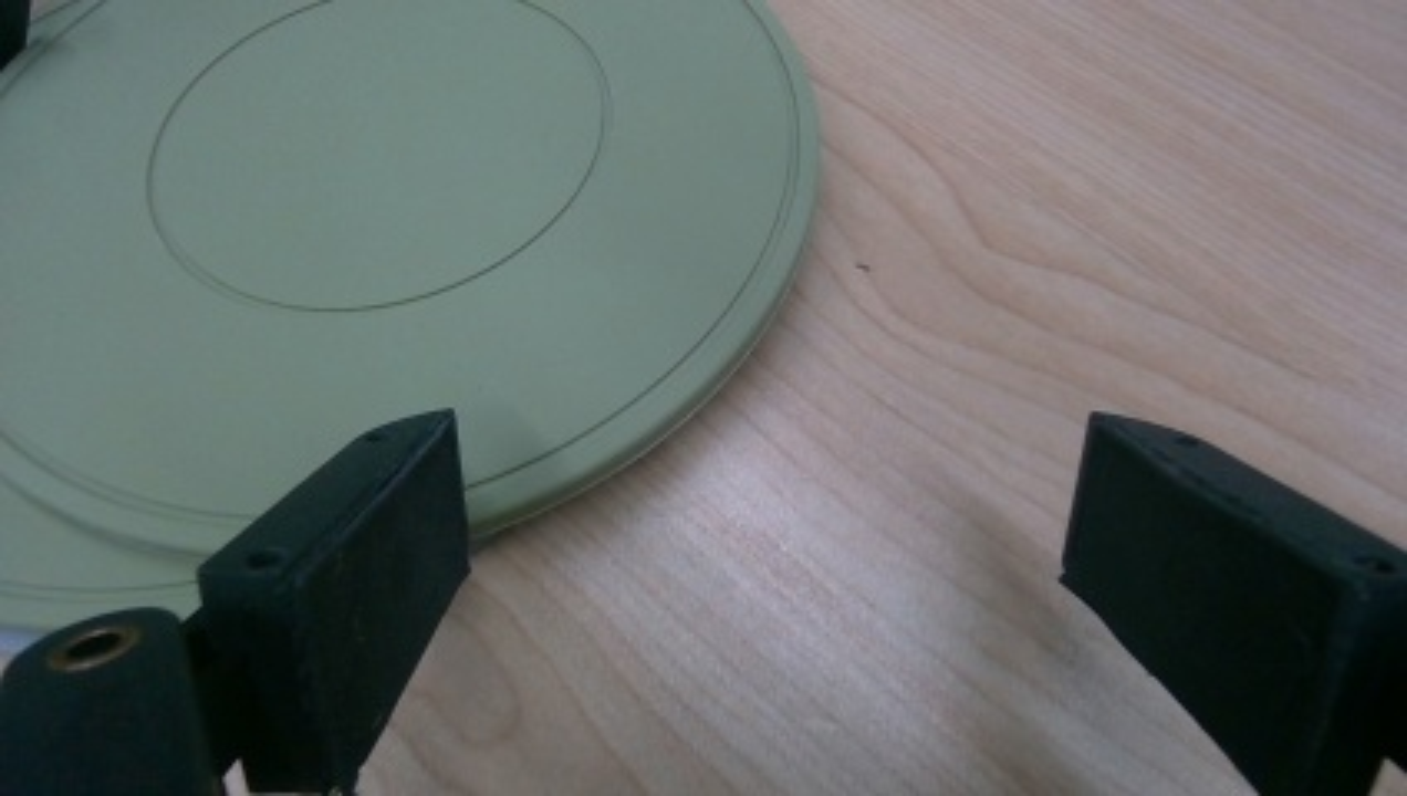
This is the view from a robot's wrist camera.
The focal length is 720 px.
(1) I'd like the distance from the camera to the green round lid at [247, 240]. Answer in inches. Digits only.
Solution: 5.0
